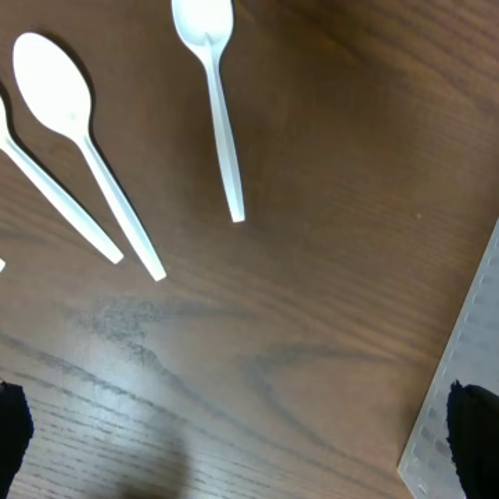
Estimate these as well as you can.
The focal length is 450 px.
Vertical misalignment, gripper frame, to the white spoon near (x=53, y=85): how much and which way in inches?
Up by 1.7 inches.
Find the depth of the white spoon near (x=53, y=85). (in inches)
10.9 inches.
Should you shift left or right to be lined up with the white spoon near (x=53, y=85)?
Left.
